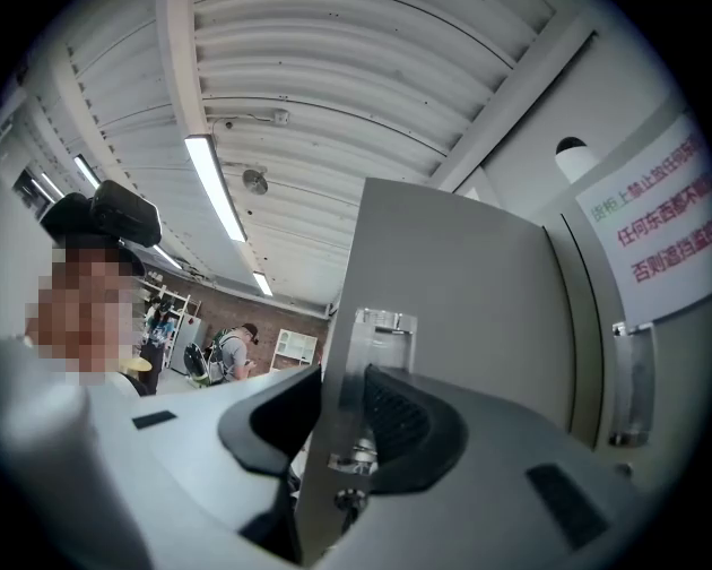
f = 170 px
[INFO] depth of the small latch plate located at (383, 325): 11.1 centimeters
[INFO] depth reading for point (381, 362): 10.5 centimeters
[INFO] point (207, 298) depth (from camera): 386.7 centimeters
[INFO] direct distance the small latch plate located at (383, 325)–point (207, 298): 561.3 centimeters
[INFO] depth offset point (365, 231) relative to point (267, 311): -419.8 centimeters
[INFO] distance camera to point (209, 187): 96.3 centimeters
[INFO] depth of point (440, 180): 101.9 centimeters
